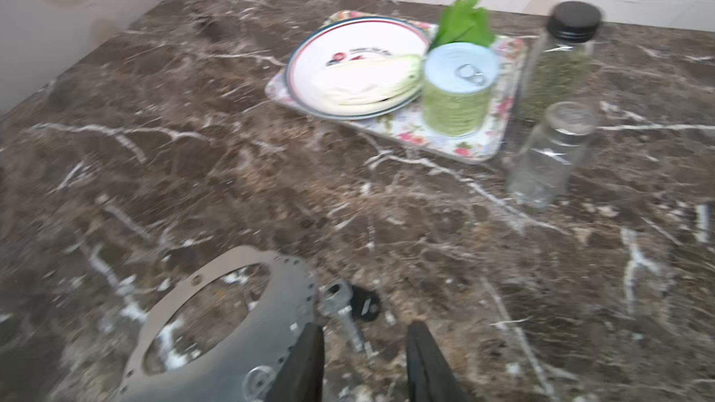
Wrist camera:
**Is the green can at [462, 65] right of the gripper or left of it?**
Relative to my fingers, the green can at [462, 65] is on my right.

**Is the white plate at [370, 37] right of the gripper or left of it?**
Relative to my fingers, the white plate at [370, 37] is on my right.

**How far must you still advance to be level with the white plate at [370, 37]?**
The fingertips would draw even with the white plate at [370, 37] after a forward move of 407 mm.

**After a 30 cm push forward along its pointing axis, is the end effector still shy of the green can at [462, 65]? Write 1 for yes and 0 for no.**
0

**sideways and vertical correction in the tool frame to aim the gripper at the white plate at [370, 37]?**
The alignment correction needed for the white plate at [370, 37] in the gripper's own frame is 12 mm right and 60 mm up.

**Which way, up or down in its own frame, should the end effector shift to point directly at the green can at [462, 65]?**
In the gripper frame, the vertical direction toward the green can at [462, 65] is up.

